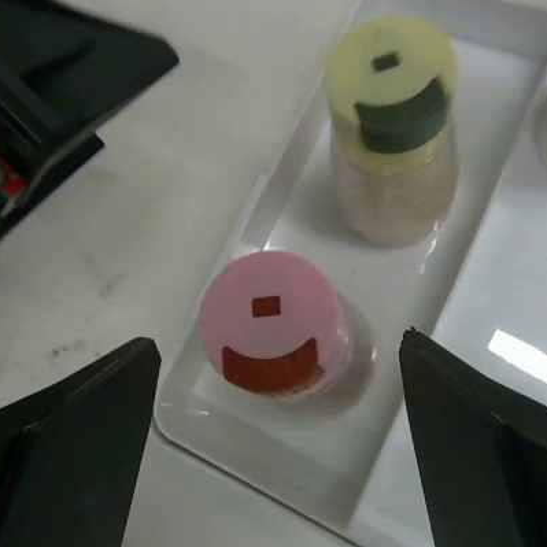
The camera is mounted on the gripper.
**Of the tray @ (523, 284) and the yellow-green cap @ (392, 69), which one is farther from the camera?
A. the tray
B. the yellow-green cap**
A. the tray

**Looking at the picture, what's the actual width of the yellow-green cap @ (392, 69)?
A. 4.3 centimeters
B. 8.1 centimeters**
A. 4.3 centimeters

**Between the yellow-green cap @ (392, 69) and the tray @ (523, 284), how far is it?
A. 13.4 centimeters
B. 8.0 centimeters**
A. 13.4 centimeters

